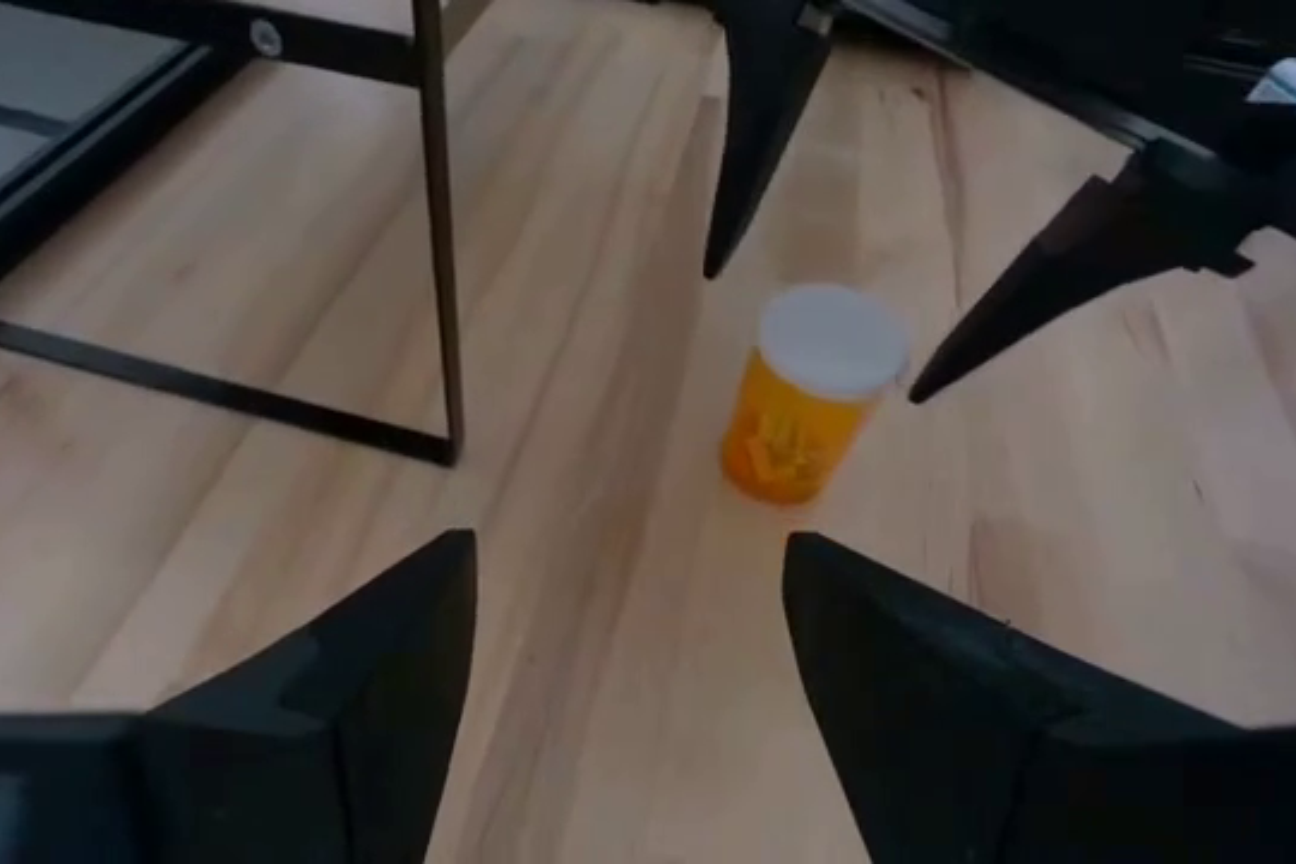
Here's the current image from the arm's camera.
Q1. Tell me the width of the white cap at (834, 339) in the real world.
A1. approx. 0.045 meters

Q2. Looking at this photo, what's the depth of the white cap at (834, 339)?
A2. approx. 0.232 meters

